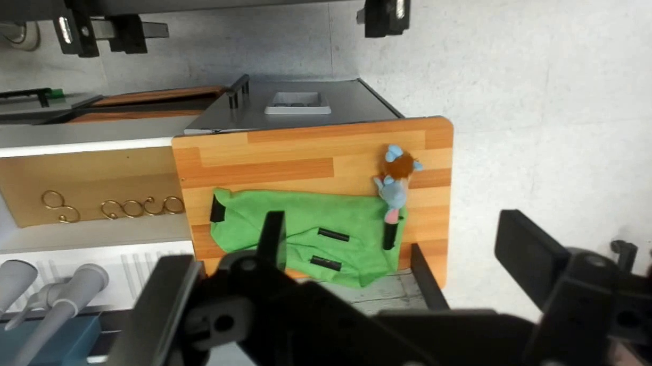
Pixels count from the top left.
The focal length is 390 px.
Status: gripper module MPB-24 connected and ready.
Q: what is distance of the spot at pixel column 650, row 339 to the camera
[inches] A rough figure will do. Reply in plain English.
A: The depth is 4 inches.
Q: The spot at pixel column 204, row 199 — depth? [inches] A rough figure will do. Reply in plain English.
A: About 23 inches.
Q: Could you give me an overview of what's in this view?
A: The camera looks down past black gripper parts at a wood-patterned board with a green cloth and a small plush toy on it. To the left is an open compartment holding some metal rings, with pale grey tube-shaped objects below it. A light, pale floor fills the right side.
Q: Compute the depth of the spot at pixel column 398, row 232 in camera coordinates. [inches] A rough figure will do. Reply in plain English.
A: It's roughly 22 inches from the lens.
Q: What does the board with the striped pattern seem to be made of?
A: Wood, or a wood-look laminate
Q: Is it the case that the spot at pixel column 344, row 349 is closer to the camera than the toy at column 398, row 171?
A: yes
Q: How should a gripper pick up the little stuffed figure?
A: Gently, around its soft body
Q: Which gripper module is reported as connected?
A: MPB-24
